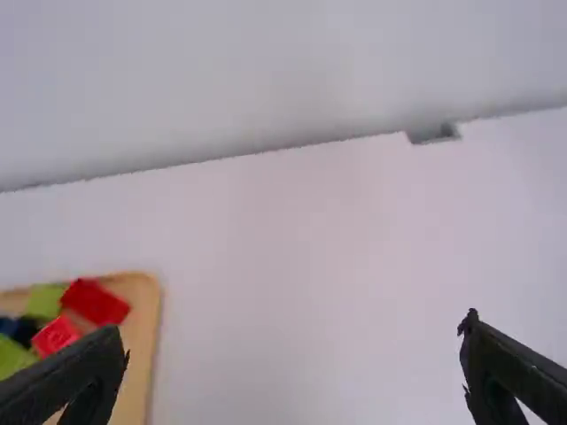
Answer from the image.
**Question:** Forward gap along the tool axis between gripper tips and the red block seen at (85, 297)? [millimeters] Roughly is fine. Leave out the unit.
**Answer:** 202

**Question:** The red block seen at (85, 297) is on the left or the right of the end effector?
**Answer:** left

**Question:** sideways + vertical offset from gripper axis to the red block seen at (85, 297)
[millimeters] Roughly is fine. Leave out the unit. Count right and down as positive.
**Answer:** (-206, 151)

